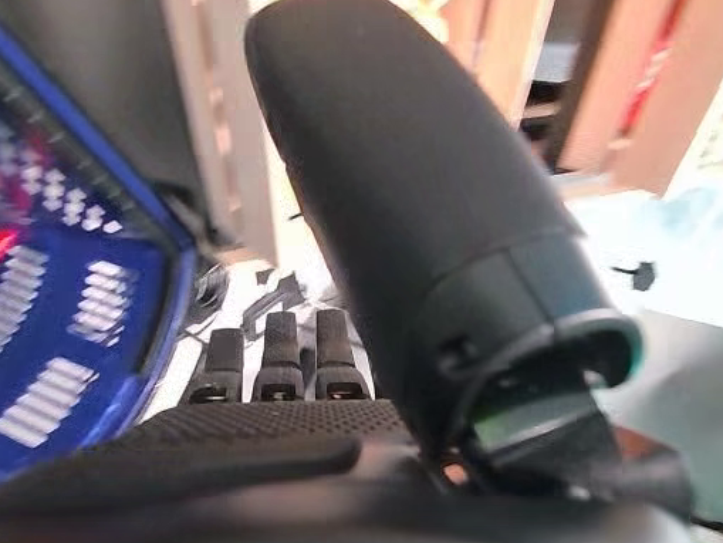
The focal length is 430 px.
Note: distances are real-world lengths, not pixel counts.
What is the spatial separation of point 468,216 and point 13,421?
47.0 centimetres

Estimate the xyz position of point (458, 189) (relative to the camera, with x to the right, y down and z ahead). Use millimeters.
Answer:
(12, -10, 58)

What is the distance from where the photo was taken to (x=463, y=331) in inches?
2.03

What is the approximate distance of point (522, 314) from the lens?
5.0cm

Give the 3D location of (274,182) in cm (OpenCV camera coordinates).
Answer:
(-6.3, -6.4, 31.0)

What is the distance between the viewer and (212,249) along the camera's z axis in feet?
1.435

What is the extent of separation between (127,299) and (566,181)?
1.558 feet

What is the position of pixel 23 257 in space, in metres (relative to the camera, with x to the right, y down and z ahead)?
(-0.348, -0.014, 0.415)

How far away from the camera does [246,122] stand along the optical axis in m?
0.298

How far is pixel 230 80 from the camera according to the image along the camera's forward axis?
0.954 ft

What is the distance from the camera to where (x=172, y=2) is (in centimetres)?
29.0

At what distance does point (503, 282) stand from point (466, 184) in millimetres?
14

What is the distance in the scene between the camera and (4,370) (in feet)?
1.262

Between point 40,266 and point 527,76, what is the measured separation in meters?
0.549

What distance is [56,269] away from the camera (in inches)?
16.34

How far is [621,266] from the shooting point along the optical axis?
1235mm
